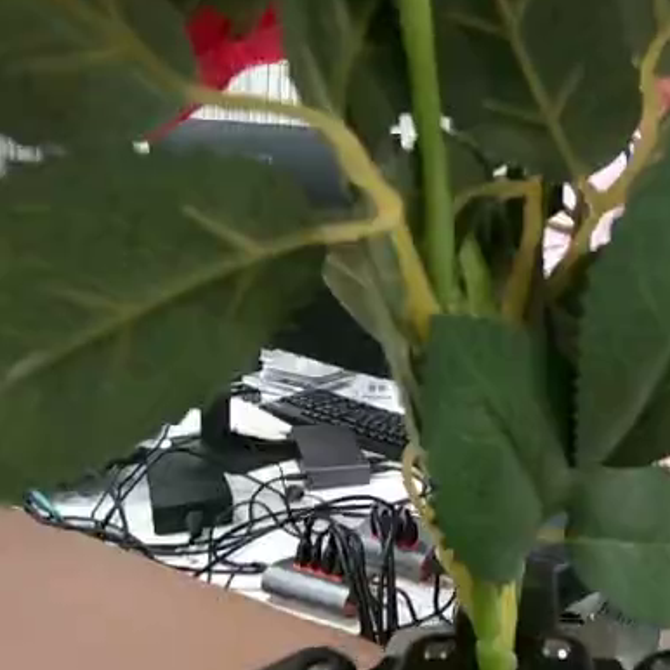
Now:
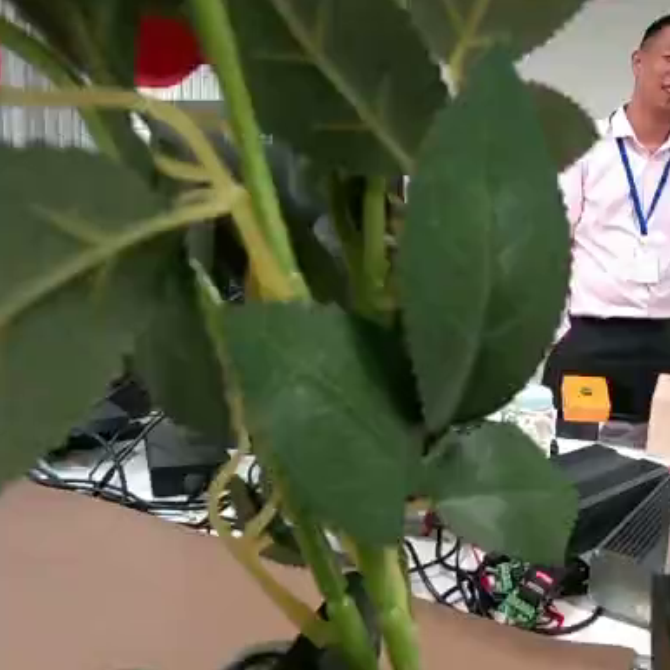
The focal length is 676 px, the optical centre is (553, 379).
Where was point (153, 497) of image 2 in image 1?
[154, 536]
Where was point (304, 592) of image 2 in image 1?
hidden
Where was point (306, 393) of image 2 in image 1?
moved
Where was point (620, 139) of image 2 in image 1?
hidden
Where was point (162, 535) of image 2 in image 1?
[163, 585]
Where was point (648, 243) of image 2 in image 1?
hidden
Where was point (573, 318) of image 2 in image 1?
hidden
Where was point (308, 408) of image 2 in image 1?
moved
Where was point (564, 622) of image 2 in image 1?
out of view
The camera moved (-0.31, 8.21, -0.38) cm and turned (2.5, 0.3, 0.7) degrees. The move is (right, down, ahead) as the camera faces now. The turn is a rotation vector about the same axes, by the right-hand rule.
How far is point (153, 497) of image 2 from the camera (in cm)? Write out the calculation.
In image 1: (154, 536)
Lens distortion: small
Without the rotation = (154, 536) rotated by (-2.5, -0.3, -0.7) degrees = (147, 573)
Disparity in y = 573 - 497 = 76 px
Pixels from centre = 573 - 379 = 194 px
Depth = (focal length * move down - pixels from centre * move ahead) / disparity = (676 * 8.21 - 194 * (-0.38)) / 76 = (5549.96 - (-73.72)) / 76 = 5623.68 / 76 = 74.0 cm
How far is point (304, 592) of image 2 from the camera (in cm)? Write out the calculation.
In image 1: hidden, so can't triangulate
Estimated depth ≈ 56.1 cm
